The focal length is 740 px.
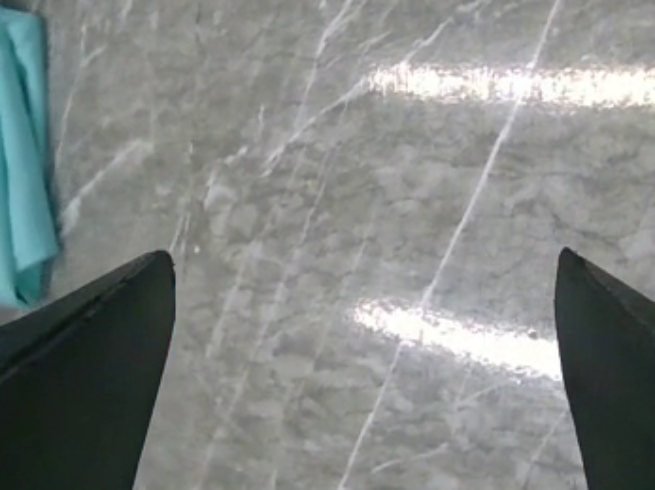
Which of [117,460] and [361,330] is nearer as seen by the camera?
[117,460]

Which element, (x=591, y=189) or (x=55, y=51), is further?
(x=55, y=51)

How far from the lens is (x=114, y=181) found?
46.6 cm

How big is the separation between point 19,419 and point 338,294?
270 mm

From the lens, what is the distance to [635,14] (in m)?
0.257

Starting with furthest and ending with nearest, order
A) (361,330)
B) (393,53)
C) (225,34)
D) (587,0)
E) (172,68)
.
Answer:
(172,68) → (225,34) → (361,330) → (393,53) → (587,0)

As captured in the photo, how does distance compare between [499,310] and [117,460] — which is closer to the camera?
[117,460]

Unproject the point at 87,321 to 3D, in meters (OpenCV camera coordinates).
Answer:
(-0.034, 0.011, 0.110)

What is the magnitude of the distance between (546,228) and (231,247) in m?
0.180

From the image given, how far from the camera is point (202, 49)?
1.331 feet

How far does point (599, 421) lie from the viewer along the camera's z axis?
115 mm

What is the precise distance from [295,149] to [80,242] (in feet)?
0.642

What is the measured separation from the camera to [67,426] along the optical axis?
0.347 feet

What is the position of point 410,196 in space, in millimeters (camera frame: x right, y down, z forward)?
(37, -22, 328)

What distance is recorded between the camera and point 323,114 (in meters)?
0.355

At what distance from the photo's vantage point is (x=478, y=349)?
313mm

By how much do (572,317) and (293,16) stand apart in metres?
0.270

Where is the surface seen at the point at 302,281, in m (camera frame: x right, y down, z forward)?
(-0.012, 0.018, 0.373)

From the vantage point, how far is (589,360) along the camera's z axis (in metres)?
0.119

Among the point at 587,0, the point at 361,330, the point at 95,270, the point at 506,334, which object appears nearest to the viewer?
the point at 587,0

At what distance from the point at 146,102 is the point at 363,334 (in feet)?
0.645

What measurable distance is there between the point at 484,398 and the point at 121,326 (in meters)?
0.220

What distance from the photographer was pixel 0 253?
518 millimetres
